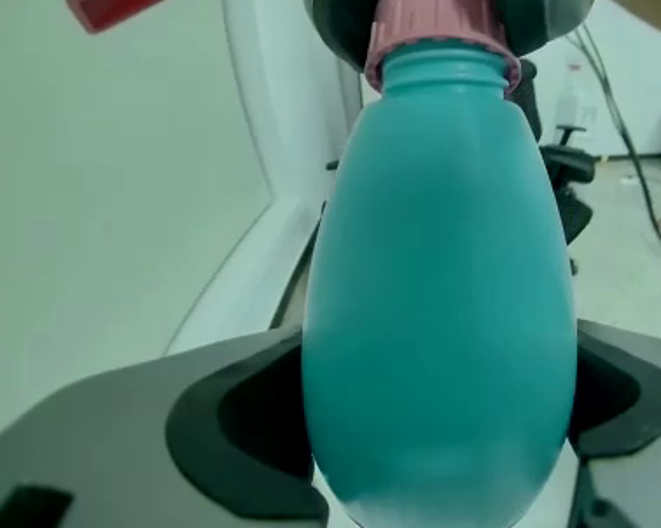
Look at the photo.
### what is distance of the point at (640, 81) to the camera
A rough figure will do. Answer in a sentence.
The point at (640, 81) appears at a camera distance of 93 centimeters.

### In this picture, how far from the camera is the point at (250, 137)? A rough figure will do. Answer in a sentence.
From where the picture was taken, the point at (250, 137) is about 156 centimeters away.

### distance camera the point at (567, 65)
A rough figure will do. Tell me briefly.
The point at (567, 65) is at a depth of 117 centimeters.

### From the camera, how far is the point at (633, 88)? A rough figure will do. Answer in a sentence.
From the look of it, the point at (633, 88) is 101 centimeters from the camera.

